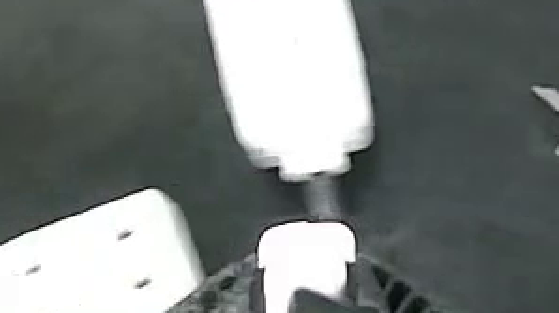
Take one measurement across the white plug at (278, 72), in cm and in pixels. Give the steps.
True size ≈ 3.5 cm
Edge pixels: (222, 84), (362, 55)
Size in the image = √((362 − 222)² + (84 − 55)²) = 143 px
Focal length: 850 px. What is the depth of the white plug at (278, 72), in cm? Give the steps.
Depth = focal length × true size ÷ size in the image = 850 × 3.5 ÷ 143 = 20.8 cm
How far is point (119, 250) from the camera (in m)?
0.20
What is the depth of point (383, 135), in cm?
22.1
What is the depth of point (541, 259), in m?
0.21
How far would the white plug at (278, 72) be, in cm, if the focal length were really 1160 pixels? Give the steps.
Depth = focal length × true size ÷ size in the image = 1160 × 3.5 ÷ 143 = 28.4 cm
